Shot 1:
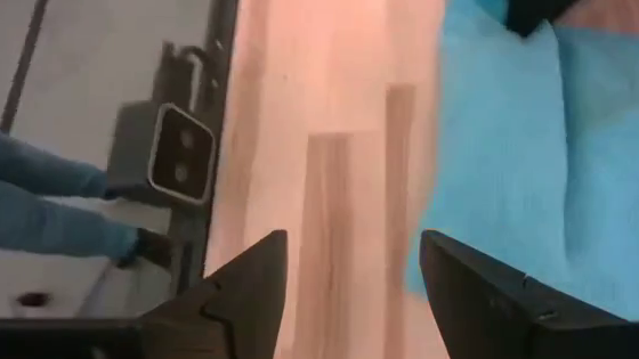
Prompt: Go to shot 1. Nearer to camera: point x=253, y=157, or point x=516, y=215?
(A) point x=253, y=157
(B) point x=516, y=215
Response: (B) point x=516, y=215

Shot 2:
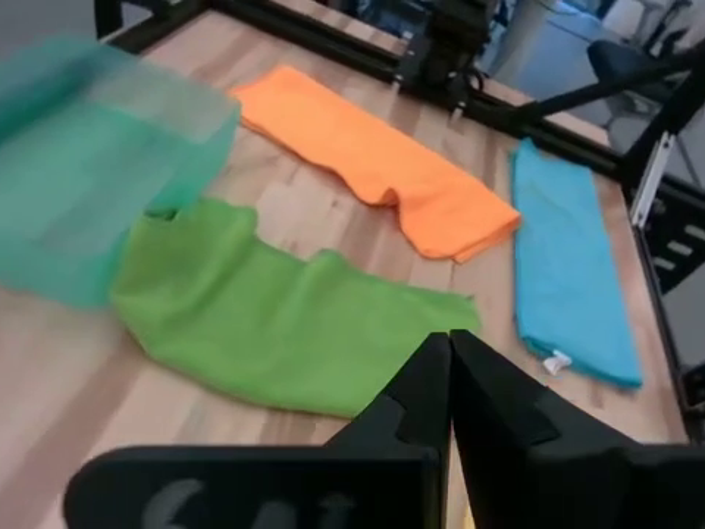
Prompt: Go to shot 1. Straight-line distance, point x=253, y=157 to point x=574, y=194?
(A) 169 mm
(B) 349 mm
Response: (A) 169 mm

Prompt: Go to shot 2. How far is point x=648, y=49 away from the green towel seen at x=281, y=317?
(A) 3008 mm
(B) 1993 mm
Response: (A) 3008 mm

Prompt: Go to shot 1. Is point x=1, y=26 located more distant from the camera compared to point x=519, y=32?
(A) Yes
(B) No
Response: (A) Yes

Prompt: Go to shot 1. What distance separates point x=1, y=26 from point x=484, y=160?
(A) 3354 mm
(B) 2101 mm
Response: (B) 2101 mm

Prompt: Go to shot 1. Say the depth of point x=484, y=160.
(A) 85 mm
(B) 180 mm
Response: (B) 180 mm

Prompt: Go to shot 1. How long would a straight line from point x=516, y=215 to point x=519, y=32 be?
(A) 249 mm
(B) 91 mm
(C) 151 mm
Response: (B) 91 mm

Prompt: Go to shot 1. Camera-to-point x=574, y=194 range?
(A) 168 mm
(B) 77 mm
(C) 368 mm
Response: (A) 168 mm

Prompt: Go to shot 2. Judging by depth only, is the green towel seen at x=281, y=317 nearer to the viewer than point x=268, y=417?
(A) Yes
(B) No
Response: (B) No

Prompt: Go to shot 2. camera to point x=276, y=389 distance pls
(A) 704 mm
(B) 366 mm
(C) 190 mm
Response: (B) 366 mm

